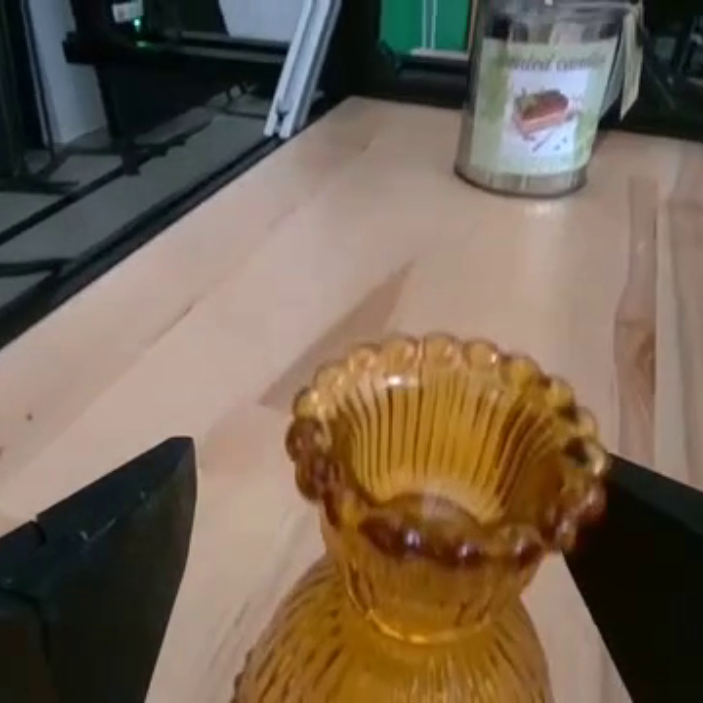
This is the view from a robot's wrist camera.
Depth aside, aligning with the silvery holder at [543, 98] needs a move of 4 in right and 3 in up.
The along-axis distance from the fingertips to the silvery holder at [543, 98] works out to 10 in.
